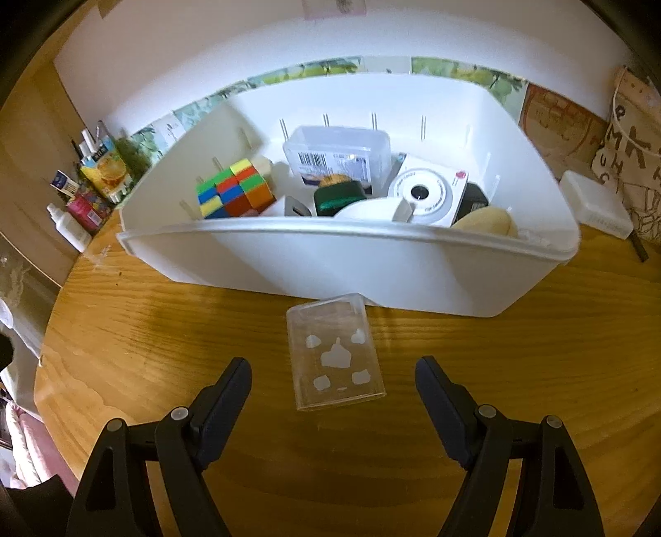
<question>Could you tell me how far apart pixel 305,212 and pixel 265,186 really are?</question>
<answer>Just about 0.038 m.</answer>
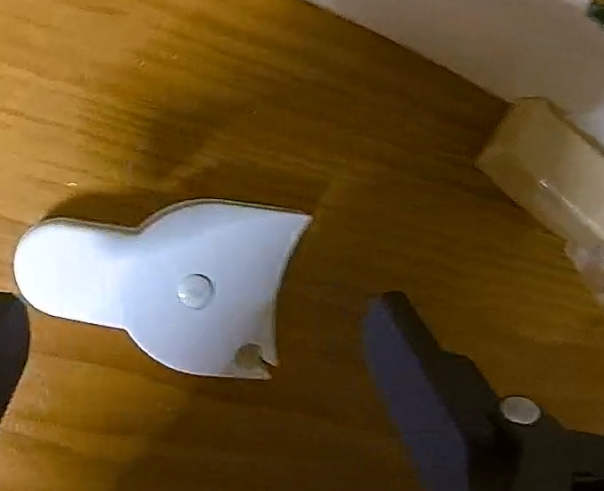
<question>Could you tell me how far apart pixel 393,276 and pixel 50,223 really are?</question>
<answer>Just about 0.119 m.</answer>
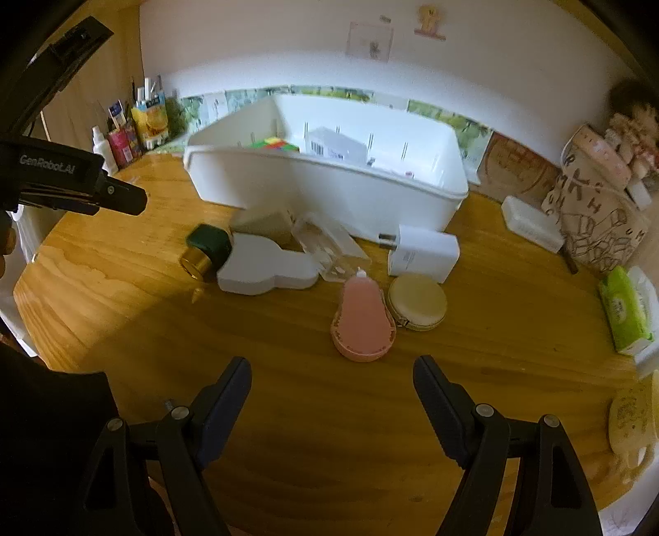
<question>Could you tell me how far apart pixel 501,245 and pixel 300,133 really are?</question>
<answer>Just about 0.373 m.</answer>
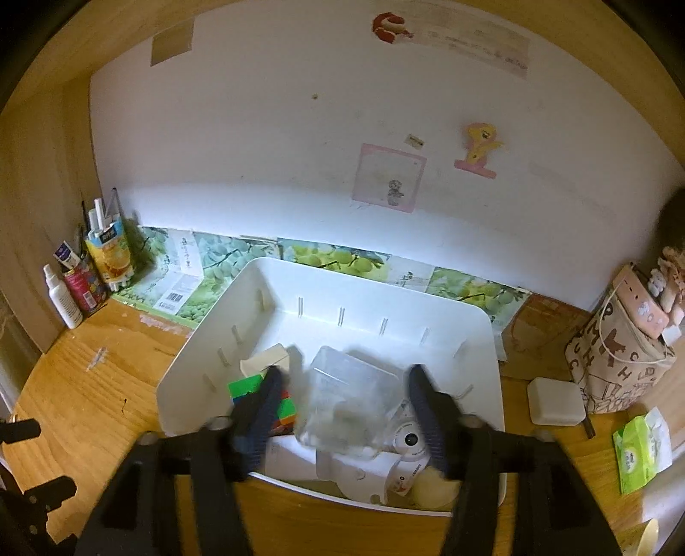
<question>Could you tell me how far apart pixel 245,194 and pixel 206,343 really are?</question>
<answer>Just about 0.193 m.</answer>
